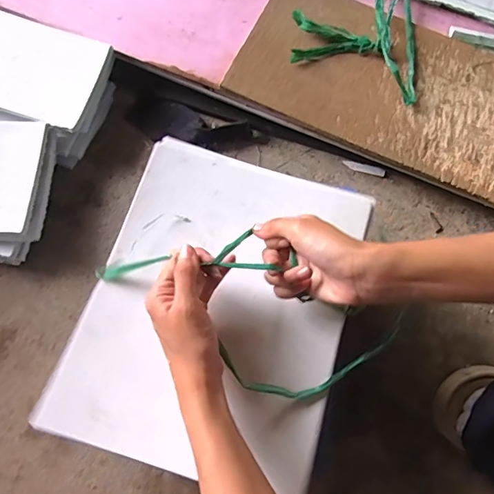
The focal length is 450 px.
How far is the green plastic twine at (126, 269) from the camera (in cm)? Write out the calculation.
Edge pixels: (113, 263), (335, 384)
Physical size ~ 21.7 cm
Size in pixels = sqrt((335 - 113)**2 + (384 - 263)**2) = 253 px
Distance = focal length * physical size / size in pixels = 450 * 21.7 / 253 = 38.6 cm
